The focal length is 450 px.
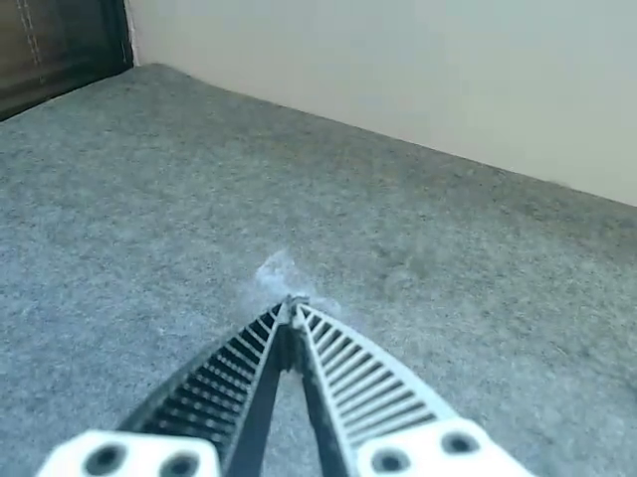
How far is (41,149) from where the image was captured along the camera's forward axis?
423 millimetres

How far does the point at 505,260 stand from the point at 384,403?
29.9 cm

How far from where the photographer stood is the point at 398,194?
41.5cm

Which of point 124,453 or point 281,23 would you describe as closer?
point 124,453

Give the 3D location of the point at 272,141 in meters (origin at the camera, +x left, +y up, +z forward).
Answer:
(0.048, 0.101, 0.468)

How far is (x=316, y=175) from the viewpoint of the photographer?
42.6cm

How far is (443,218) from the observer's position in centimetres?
39.2

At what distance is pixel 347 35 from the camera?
1.502 ft

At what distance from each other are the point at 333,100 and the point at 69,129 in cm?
27.6

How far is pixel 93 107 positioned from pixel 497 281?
0.444m

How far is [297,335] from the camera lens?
12.1 centimetres

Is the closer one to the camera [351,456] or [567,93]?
[351,456]

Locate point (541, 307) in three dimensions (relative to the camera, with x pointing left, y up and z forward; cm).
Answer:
(-16.0, -5.0, 32.2)

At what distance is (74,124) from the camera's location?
462 millimetres

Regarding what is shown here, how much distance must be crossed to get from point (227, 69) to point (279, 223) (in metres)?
0.268

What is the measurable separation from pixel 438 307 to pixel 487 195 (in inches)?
6.40

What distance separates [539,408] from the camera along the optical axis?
0.260m

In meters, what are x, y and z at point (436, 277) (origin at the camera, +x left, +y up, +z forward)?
(-0.088, -0.029, 0.336)

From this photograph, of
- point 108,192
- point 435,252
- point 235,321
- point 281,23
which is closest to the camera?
point 235,321

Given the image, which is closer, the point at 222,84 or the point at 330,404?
the point at 330,404

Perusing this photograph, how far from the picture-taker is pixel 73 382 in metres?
0.251

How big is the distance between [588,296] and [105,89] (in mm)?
534

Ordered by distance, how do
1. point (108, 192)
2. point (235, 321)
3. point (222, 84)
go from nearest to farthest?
point (235, 321) → point (108, 192) → point (222, 84)
